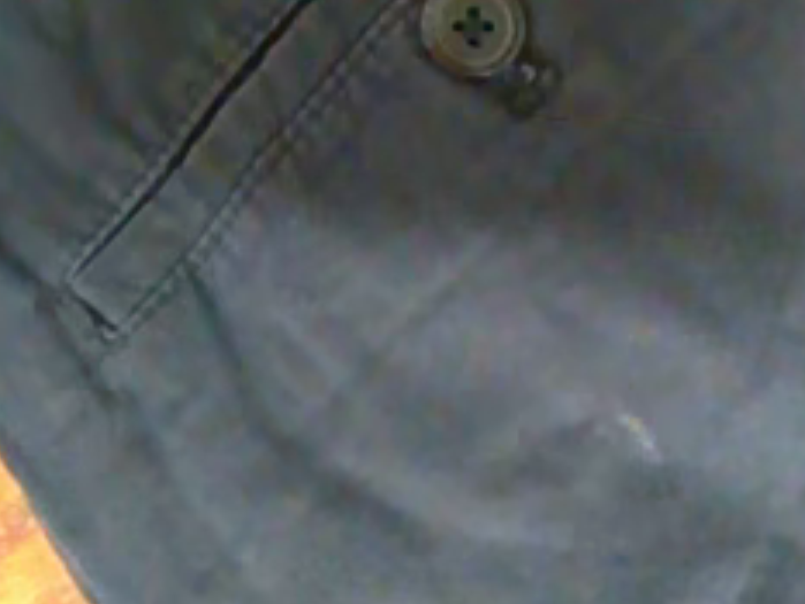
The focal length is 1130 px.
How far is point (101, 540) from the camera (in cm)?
17.8
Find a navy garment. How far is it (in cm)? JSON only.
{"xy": [575, 415], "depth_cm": 16.7}
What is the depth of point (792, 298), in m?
0.162
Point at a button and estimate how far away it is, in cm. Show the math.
Location: (475, 12)
Edges: (423, 29), (526, 29)
Size in the image = 526 - 423 = 103 px
Actual size ~ 1.5 cm
Distance = focal length * actual size / size in the image = 1130 * 1.5 / 103 = 16.5 cm
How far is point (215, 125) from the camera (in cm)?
16.9
